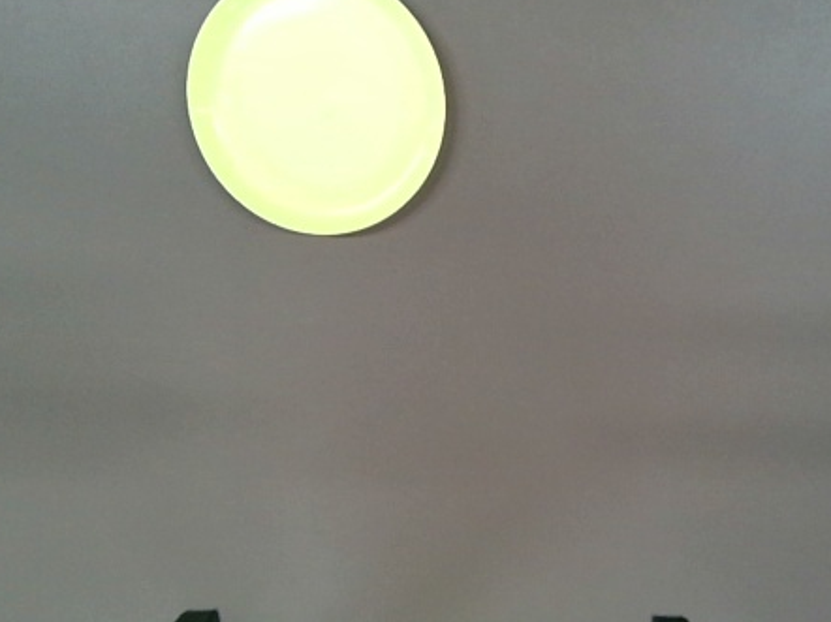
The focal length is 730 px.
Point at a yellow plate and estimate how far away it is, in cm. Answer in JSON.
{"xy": [313, 76], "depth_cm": 52.7}
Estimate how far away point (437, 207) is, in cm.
56.3
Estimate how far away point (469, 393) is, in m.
0.61
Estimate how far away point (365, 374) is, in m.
0.61
